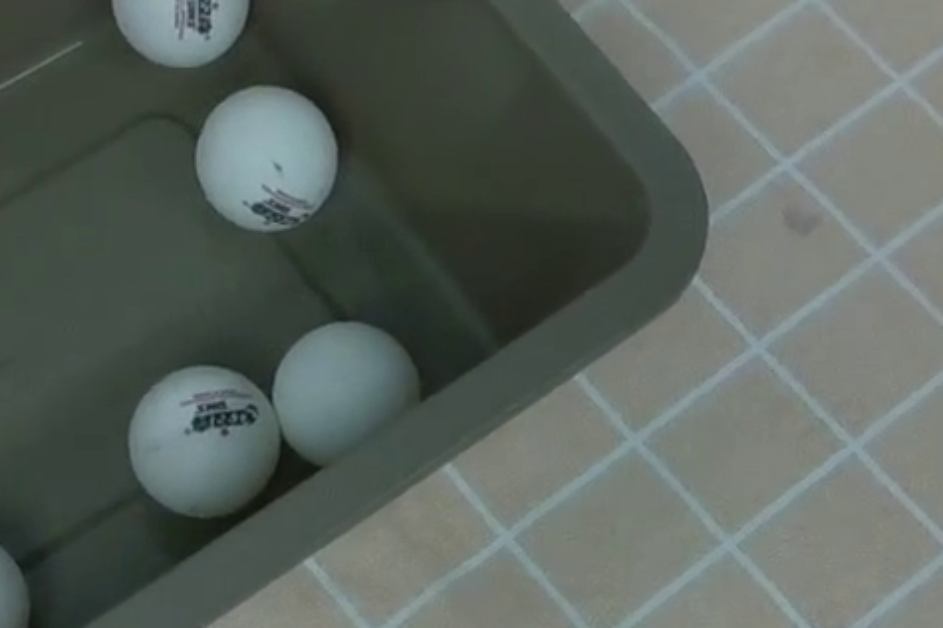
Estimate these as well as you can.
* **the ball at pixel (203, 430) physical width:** 1.5 inches
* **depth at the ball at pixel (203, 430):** 18.0 inches
